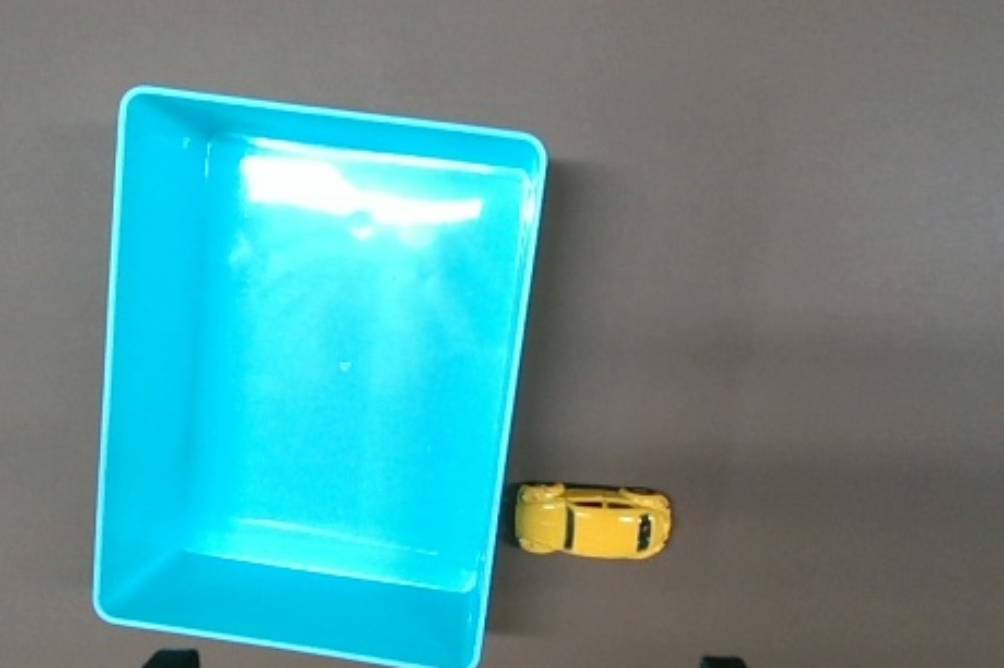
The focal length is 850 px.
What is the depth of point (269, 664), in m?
0.63
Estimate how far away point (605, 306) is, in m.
0.57
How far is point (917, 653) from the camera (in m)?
0.60
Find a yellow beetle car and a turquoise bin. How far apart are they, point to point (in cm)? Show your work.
Yellow beetle car: pixel (581, 518), depth ~ 56.4 cm
Turquoise bin: pixel (319, 267), depth ~ 57.8 cm
Difference across the image ~ 24.5 cm
Depth difference = 57.8 - 56.4 = 1.4 cm
Distance = sqrt(difference across the image**2 + depth difference**2) = sqrt(24.5**2 + 1.4**2) = 24.5 cm
